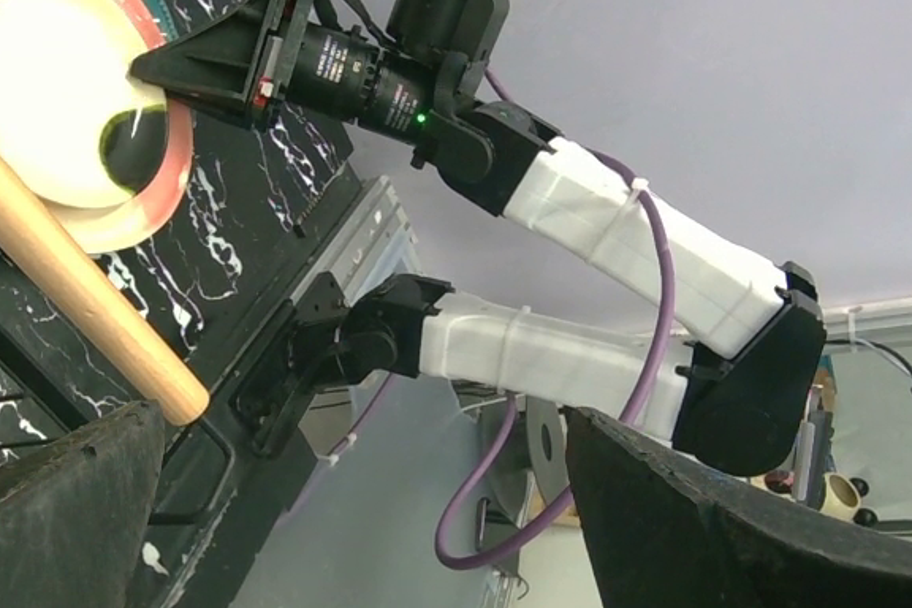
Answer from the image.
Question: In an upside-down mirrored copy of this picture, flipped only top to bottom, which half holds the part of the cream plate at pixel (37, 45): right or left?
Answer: left

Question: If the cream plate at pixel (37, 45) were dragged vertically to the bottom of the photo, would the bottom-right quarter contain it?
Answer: no

